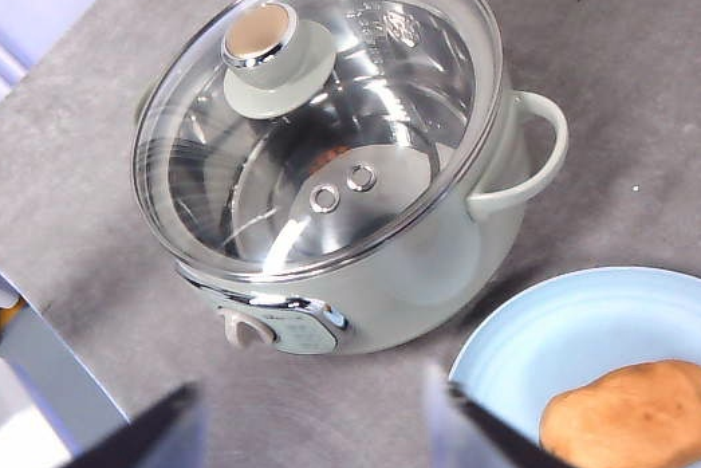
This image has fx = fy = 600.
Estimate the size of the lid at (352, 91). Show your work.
Real size ≈ 23.3 cm
Opposite edges: (155, 230), (482, 1)
Size in the image = √((482 - 155)² + (230 - 1)²) = 399 px
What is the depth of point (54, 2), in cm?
132.7
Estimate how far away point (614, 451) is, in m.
0.300
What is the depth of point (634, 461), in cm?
29.7
